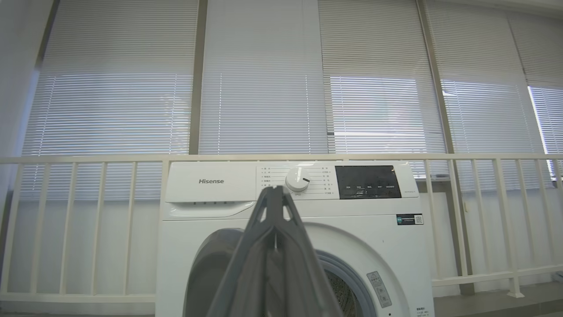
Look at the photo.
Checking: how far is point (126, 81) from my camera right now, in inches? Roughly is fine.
Looks like 51 in.

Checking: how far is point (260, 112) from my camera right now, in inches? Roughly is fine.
Looks like 53 in.

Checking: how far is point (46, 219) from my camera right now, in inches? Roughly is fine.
Looks like 43 in.

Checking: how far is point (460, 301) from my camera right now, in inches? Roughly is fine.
Looks like 51 in.

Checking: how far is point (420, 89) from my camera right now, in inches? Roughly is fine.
Looks like 56 in.

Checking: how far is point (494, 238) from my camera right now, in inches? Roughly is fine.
Looks like 50 in.

